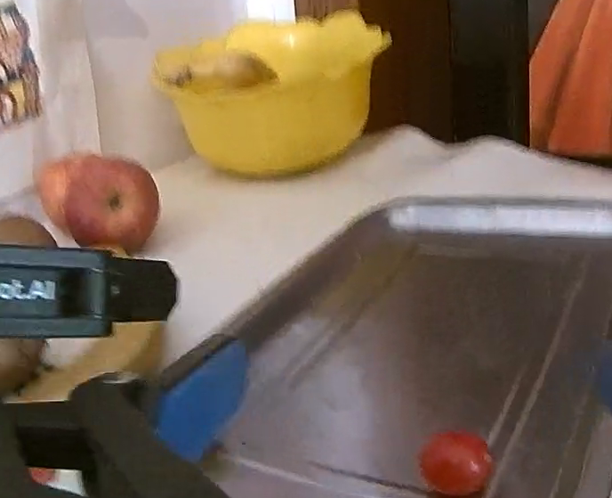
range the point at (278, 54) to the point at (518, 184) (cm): 29.6
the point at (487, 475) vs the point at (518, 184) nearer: point at (487, 475)
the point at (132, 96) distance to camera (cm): 62.1
